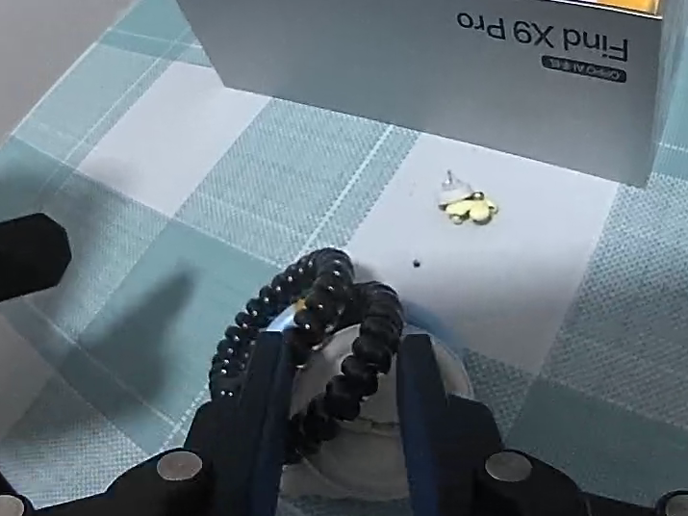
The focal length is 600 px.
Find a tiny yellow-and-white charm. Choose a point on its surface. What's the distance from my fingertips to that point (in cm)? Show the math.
Where the fingertips would meet: at (350, 361), depth ≈ 12.9 cm
Tiny yellow-and-white charm: at (468, 206), depth ≈ 17.3 cm
Ahead = object depth - fingertip depth = 17.3 - 12.9 = 4.4 cm
Right of the fingertips ≈ 3.5 cm
Down from the fingertips ≈ -3.4 cm
Total distance = √(ahead² + right² + down²) = √(4.4² + 3.5² + (-3.4)²) = 6.6 cm
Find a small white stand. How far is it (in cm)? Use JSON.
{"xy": [379, 458], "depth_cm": 11.8}
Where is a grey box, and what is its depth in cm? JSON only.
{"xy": [427, 39], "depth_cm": 16.7}
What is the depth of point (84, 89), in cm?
29.7
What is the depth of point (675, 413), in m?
0.12
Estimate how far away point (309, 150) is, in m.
0.22
